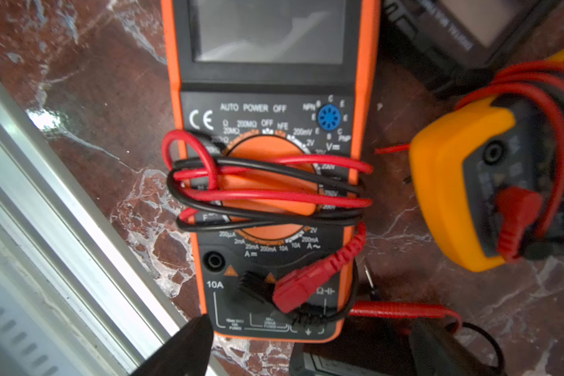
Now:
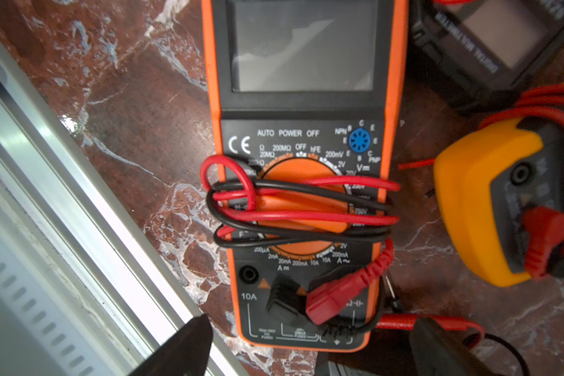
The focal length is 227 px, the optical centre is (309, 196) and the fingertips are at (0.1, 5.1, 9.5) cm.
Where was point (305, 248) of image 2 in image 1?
[273, 233]
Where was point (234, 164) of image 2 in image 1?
[194, 140]
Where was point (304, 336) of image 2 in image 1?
[274, 326]
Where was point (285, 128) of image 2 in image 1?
[250, 103]
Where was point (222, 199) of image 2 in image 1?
[183, 178]
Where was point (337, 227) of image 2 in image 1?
[305, 209]
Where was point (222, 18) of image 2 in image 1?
out of view
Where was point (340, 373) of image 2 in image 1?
[315, 364]
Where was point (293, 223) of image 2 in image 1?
[259, 204]
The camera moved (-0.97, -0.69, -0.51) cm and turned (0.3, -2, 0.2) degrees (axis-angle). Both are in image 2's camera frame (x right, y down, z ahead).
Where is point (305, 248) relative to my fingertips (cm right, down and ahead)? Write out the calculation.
In image 1: (273, 233)
Lens distortion: small
Without the rotation = (273, 233) rotated by (-0.3, 2, -0.2) degrees = (281, 234)
Shift in x = 281 - 305 = -24 px
Pixels from centre = 281 - 309 = -28 px
Depth = (focal length * move right - pixels from centre * move ahead) / shift = (227 * (-0.97) - (-28) * (-0.51)) / (-24) = (-220.19 - 14.28) / (-24) = -234.47 / (-24) = 9.8 cm
Right of the camera = (x - centre x) * depth / focal length = (305 - 309) * 9.8 / 227 = -0.2 cm
Down from the camera = (y - centre y) * depth / focal length = (248 - 196) * 9.8 / 227 = 2.2 cm
From the fingertips = (right, down, depth) - fingertips = (-0.2, 2.2, 9.8) - (0.1, 5.1, 9.5) = (-0.3, -2.9, 0.3) cm
Between the fingers? no
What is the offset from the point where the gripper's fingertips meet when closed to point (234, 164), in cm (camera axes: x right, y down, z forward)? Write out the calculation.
In image 1: (194, 140)
Lens distortion: small
Without the rotation = (194, 140) rotated by (-0.3, 2, -0.2) degrees = (204, 143)
Shift in x = 204 - 234 = -30 px
Pixels from centre = 204 - 309 = -105 px
Depth = (focal length * move right - pixels from centre * move ahead) / shift = (227 * (-0.97) - (-105) * (-0.51)) / (-30) = (-220.19 - 53.55) / (-30) = -273.74 / (-30) = 9.1 cm
Right of the camera = (x - centre x) * depth / focal length = (234 - 309) * 9.1 / 227 = -3.0 cm
Down from the camera = (y - centre y) * depth / focal length = (164 - 196) * 9.1 / 227 = -1.3 cm
From the fingertips = (right, down, depth) - fingertips = (-3.0, -1.3, 9.1) - (0.1, 5.1, 9.5) = (-3.1, -6.4, -0.4) cm
Between the fingers? no
